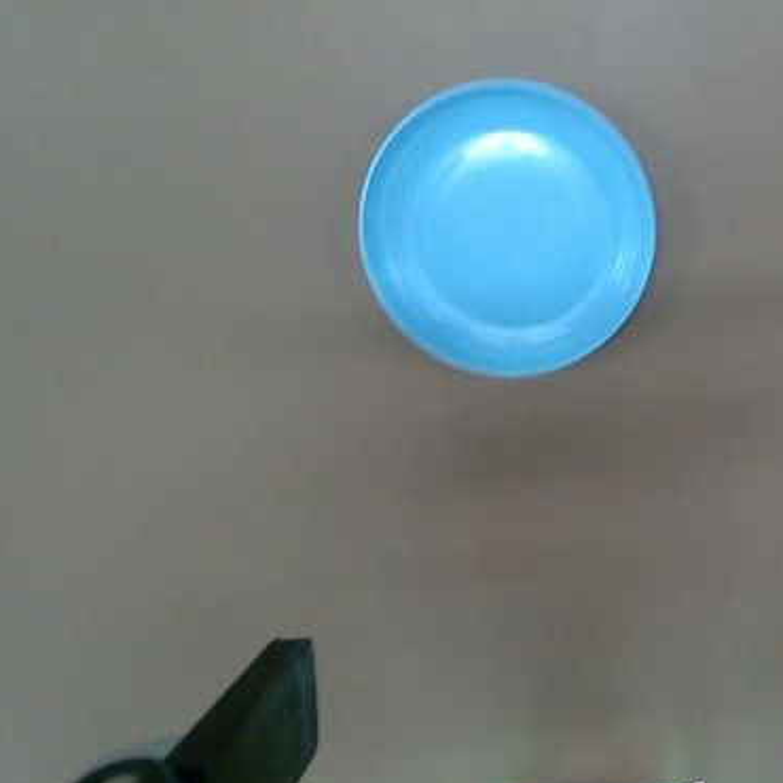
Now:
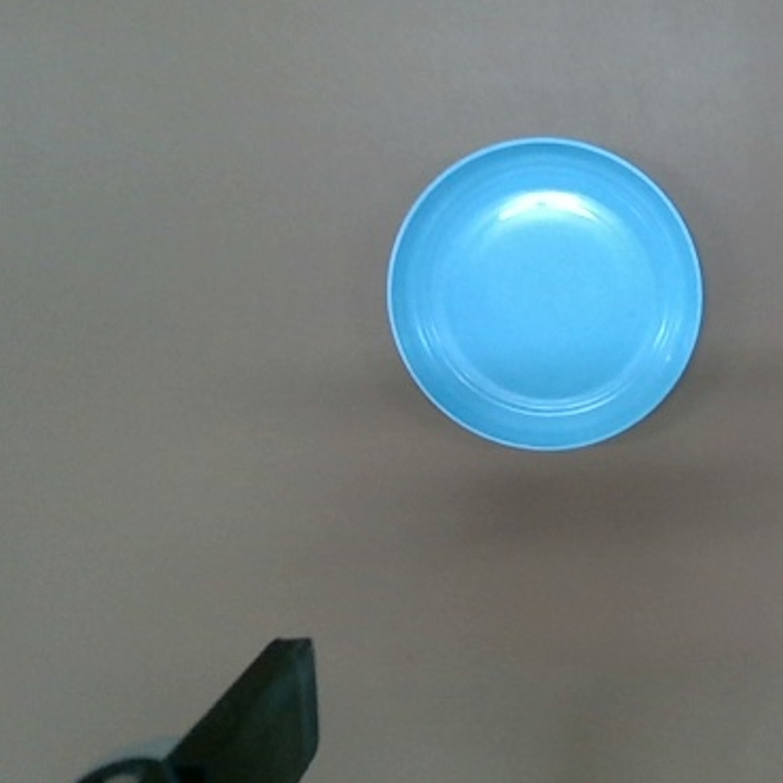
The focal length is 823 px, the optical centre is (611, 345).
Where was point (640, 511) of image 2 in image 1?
[608, 427]
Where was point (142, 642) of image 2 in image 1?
[156, 569]
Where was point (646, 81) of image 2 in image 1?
[593, 20]
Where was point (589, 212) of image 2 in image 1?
[545, 149]
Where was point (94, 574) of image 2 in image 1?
[106, 509]
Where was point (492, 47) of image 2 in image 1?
out of view
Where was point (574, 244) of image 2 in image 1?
[533, 180]
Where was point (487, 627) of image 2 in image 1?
[473, 540]
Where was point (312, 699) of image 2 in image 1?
on the gripper
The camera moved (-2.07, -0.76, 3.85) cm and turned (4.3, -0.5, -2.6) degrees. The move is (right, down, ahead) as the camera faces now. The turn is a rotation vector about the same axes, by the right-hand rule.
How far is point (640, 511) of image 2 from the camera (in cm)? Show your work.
In image 1: (608, 427)
Lens distortion: small
Without the rotation = (608, 427) rotated by (-4.3, 0.5, 2.6) degrees = (610, 490)
Parallax in x = 610 - 640 = -30 px
Pixels from centre = 610 - 611 = -1 px
Depth = (focal length × move right - pixels from centre × move ahead) / parallax = (823 × (-2.07) - (-1) × 3.85) / (-30) = (-1703.61 - (-3.85)) / (-30) = -1699.76 / (-30) = 56.7 cm
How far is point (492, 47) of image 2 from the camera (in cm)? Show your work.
In image 1: out of view, so can't triangulate
Depth ≈ 51.2 cm
